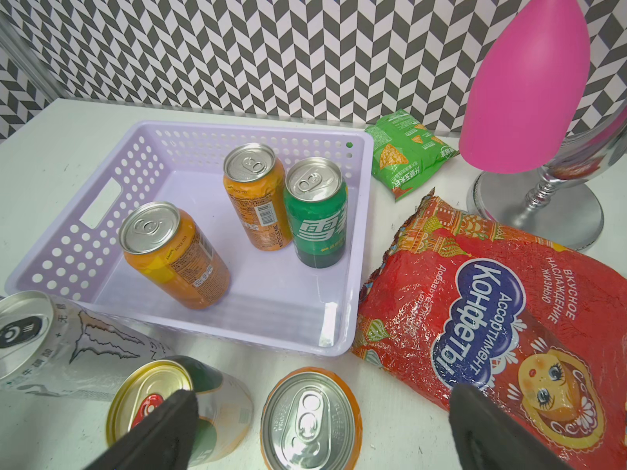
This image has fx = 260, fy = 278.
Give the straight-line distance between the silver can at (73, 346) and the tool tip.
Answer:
About 17.5cm.
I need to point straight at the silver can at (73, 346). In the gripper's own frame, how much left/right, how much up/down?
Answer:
15.6cm left; 4.5cm down.
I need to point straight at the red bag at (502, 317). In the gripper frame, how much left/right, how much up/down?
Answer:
17.7cm right; 7.5cm down.
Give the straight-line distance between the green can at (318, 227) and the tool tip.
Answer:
About 17.9cm.
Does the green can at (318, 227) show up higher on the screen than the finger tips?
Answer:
Yes.
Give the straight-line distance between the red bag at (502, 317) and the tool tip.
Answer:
About 23.1cm.
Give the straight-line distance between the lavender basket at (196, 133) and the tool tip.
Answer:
About 37.1cm.
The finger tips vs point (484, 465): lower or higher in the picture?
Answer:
Higher.
